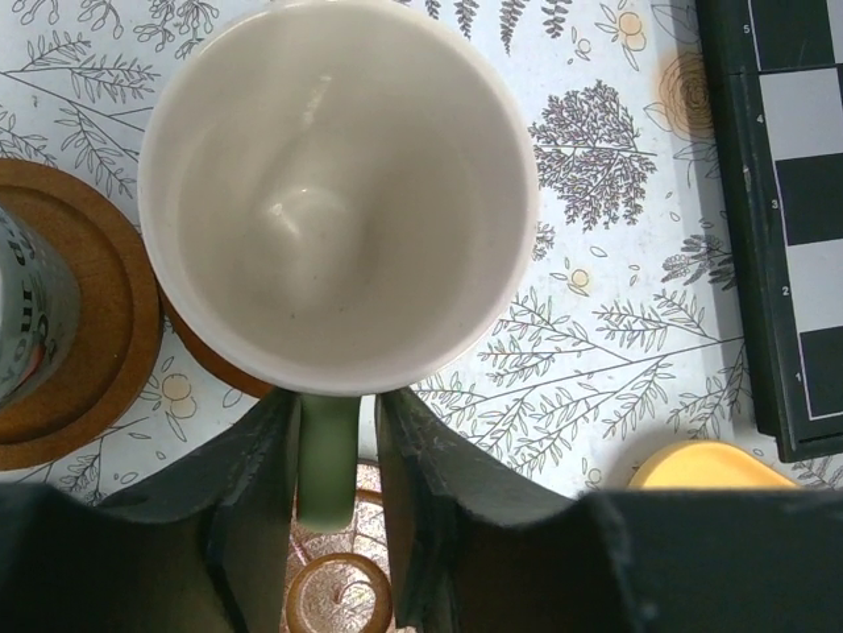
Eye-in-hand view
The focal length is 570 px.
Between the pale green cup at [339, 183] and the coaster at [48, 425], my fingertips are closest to the pale green cup.
